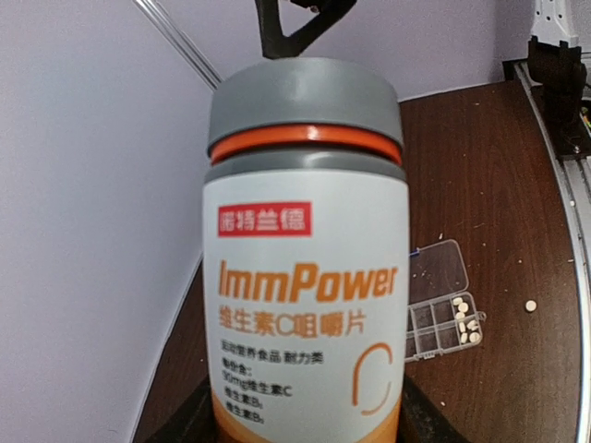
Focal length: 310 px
For the log: distance between the surface at [521, 421] and the surface at [70, 20]? (Unit: cm) 103.4
the depth at the surface at [521, 421]? (Unit: cm) 22.4
Quick sanity check: the surface at [42, 173] more than 98 centimeters out from the camera? No.
In the actual world, the surface at [283, 51] is how far from the surface at [42, 173]? (Unit: cm) 57.2
Between the surface at [109, 108] and the surface at [163, 140], what's the distance? (Unit: cm) 15.6
Camera-to-surface at [109, 108] range? (Unit: cm) 55.4
Depth of the surface at [163, 140] from the viewer? (Unit: cm) 66.6
What's the distance to the surface at [70, 20] from the camera position? (Unit: cm) 45.3
